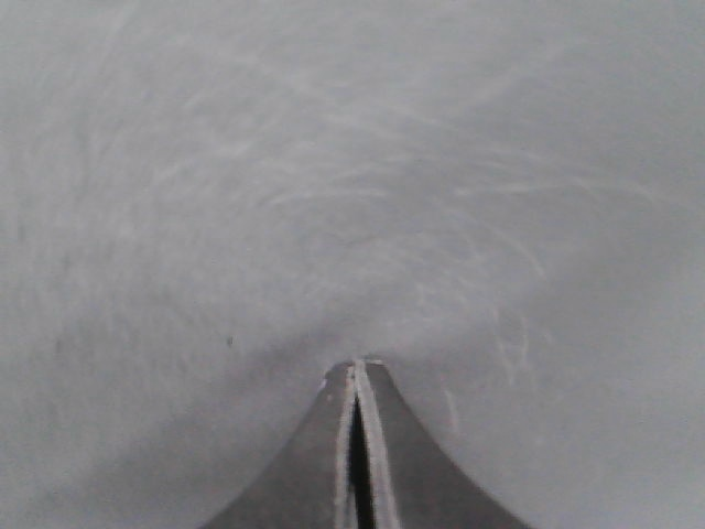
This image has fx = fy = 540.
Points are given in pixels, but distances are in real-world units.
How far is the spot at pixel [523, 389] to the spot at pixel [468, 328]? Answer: Looks like 0.017 meters.
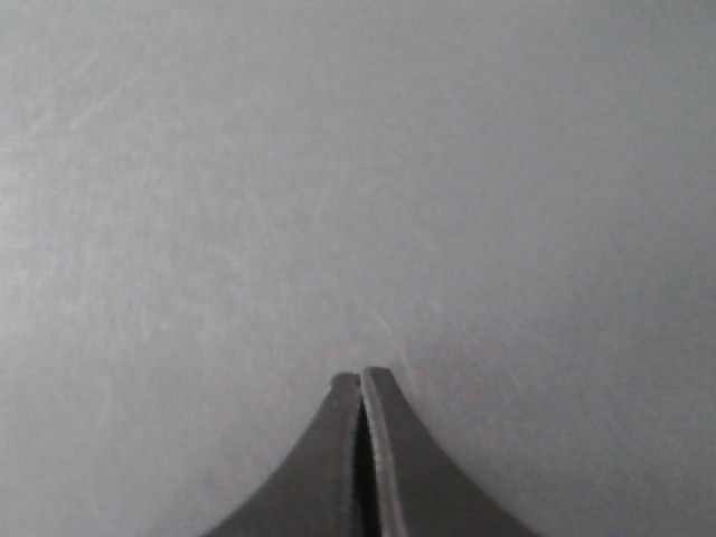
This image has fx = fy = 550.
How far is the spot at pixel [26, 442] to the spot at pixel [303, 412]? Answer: Looks like 0.054 meters.
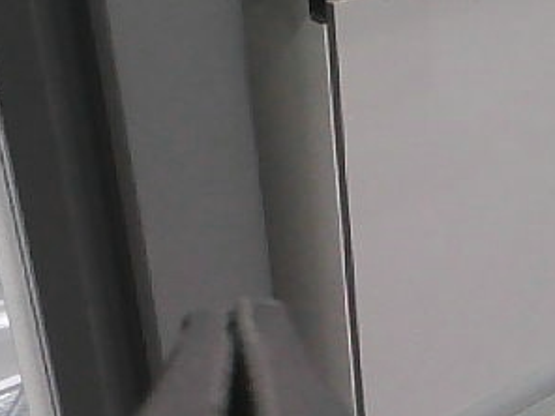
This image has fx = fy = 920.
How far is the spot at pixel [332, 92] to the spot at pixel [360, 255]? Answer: Looks like 0.257 meters.
